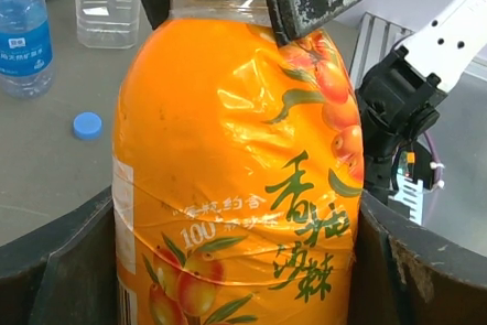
Tell me: which way should the gripper move sideways to line up with the cap at (86, 123), left or right?
Answer: Left.
With fingertips that can travel 0.03 meters in a straight line, would the gripper fail to reach the orange bottle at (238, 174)?
Answer: Yep.
To be placed on the orange bottle, does the cap at (86, 123) have to go down or up in the frame?
Answer: Down.
does moving the orange bottle to the cap at (86, 123) mean bringing it closer to the camera or farther from the camera?
Answer: Farther.
